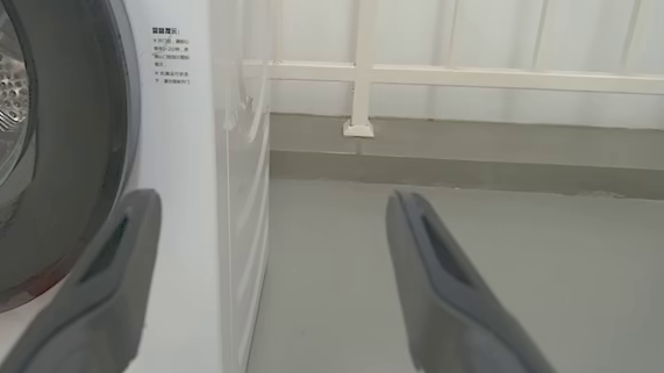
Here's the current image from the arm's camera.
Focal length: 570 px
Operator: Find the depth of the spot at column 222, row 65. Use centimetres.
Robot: roughly 47.2 centimetres
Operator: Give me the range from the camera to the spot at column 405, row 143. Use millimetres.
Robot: roughly 1397 millimetres
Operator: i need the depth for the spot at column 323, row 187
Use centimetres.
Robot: roughly 131.7 centimetres
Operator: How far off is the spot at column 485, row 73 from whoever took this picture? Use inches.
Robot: roughly 54.3 inches
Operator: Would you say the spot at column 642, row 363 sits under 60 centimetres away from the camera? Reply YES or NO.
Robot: NO
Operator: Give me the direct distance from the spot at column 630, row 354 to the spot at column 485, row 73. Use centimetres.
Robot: roughly 70.7 centimetres
